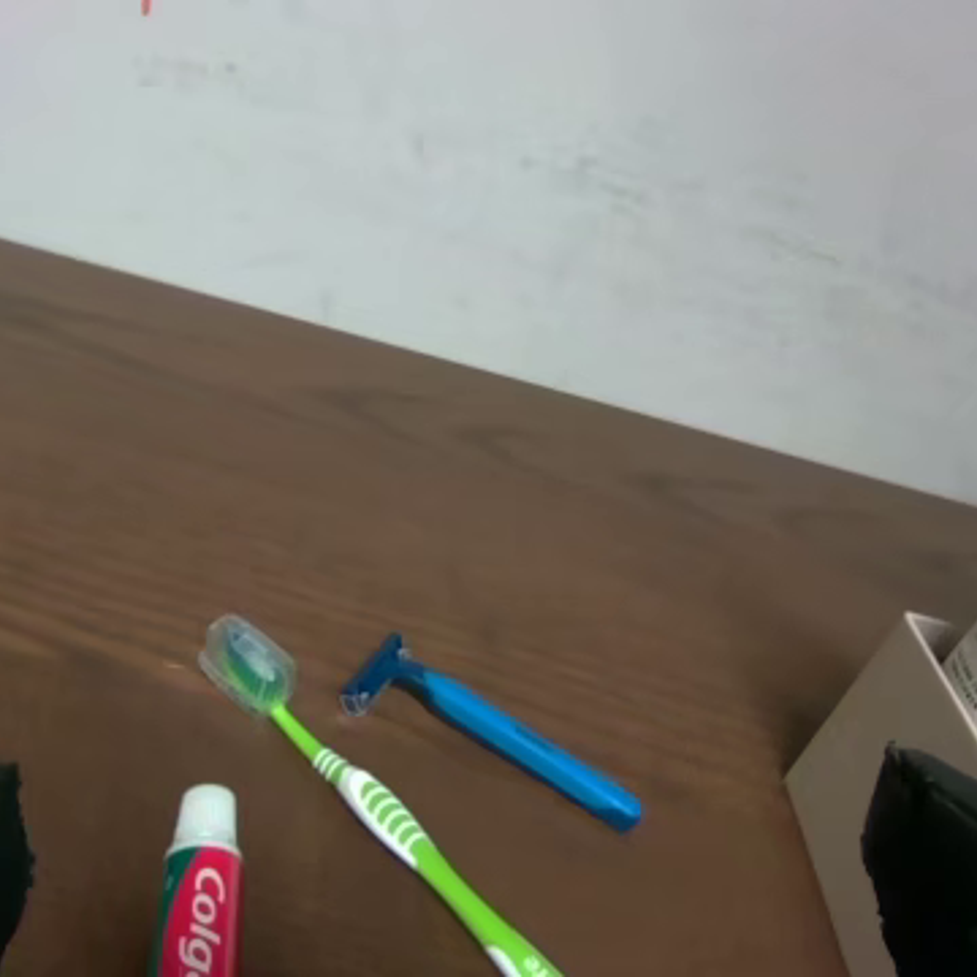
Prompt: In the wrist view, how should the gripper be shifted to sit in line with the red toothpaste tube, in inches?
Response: left 2 in; down 5 in

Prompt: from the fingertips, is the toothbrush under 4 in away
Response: no

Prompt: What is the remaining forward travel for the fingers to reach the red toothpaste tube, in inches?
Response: 4 in

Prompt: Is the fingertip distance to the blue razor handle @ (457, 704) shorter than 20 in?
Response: yes

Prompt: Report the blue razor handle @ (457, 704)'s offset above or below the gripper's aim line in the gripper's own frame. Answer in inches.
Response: down 6 in

